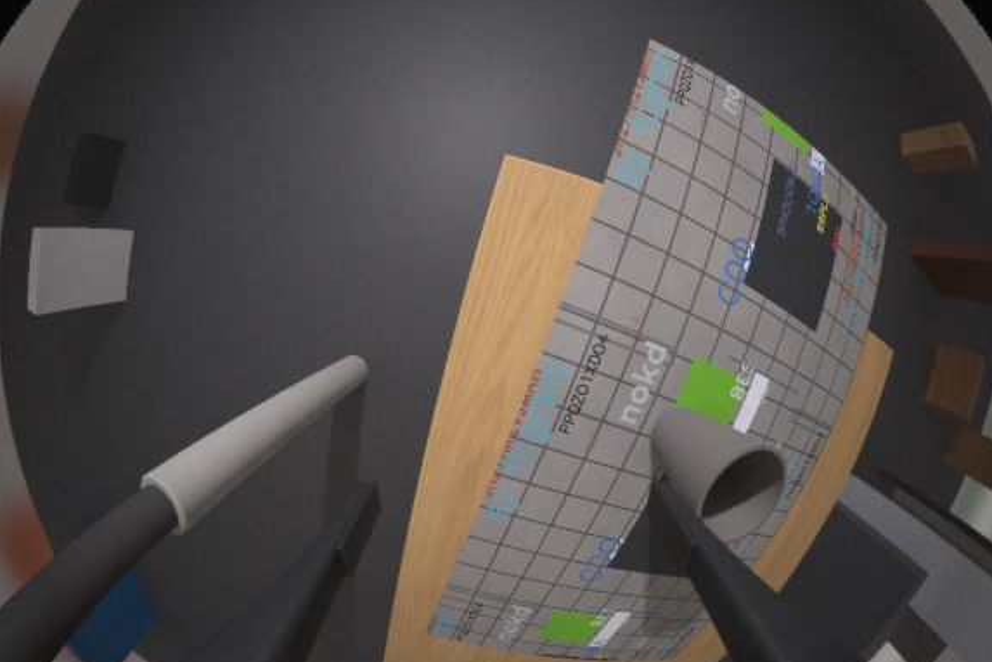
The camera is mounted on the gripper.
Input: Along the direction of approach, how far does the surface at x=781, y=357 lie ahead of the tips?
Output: 16.4 cm
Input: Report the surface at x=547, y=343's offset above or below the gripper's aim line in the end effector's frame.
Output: 2.6 cm up
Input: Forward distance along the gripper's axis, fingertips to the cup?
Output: 7.0 cm
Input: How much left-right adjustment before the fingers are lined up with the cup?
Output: 12.7 cm to the right
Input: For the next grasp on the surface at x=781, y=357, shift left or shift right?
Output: right
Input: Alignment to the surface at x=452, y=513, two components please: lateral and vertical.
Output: 4.9 cm to the left and 13.0 cm down
